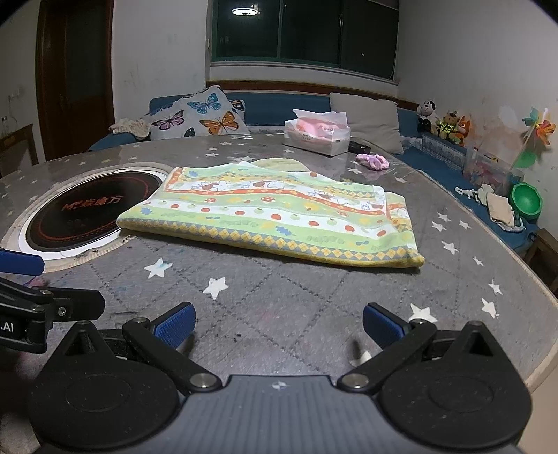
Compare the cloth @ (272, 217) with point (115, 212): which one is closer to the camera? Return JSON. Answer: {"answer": "cloth @ (272, 217)"}
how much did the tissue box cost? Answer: can't tell from the photo
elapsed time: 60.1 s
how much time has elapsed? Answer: 60.1 s
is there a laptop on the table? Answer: no, there's no laptop on the table.
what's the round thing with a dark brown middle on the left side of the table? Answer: a round placemat or inset disc
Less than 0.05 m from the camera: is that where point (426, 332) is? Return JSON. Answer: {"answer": false}
